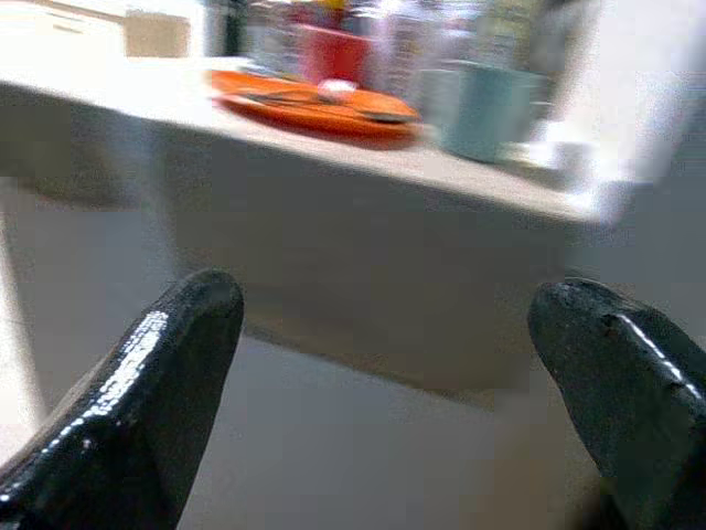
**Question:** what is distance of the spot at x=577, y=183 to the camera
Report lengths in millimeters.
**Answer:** 363

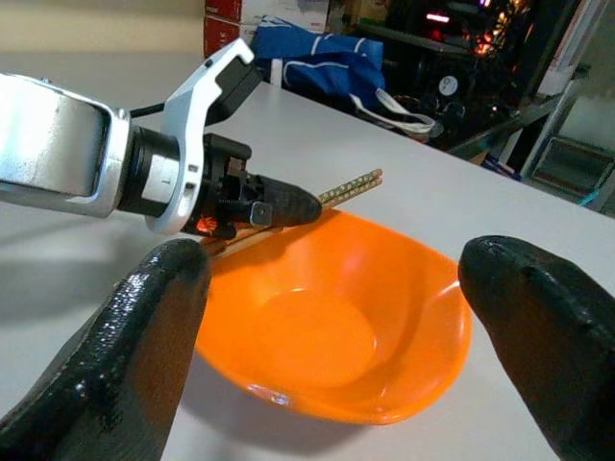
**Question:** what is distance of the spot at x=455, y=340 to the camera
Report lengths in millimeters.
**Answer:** 222

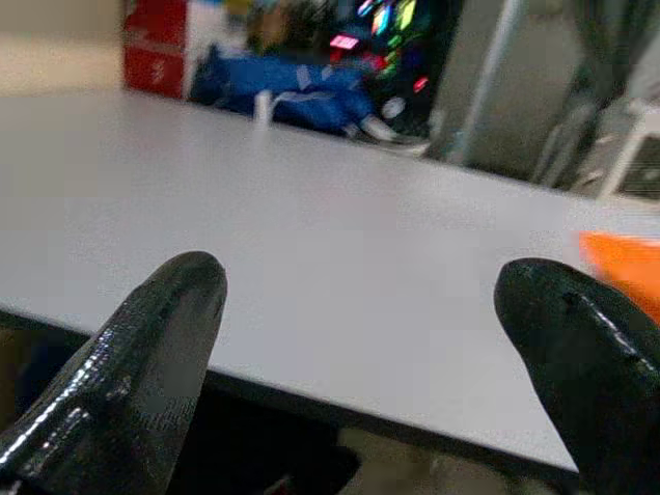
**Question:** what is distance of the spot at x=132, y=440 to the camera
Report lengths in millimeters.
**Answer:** 59

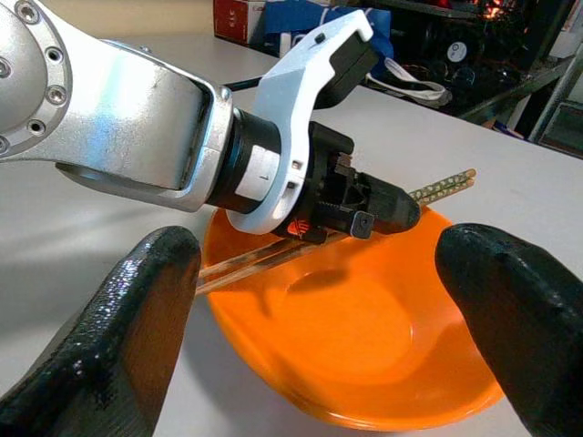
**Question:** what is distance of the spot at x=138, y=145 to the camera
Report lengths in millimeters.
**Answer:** 132

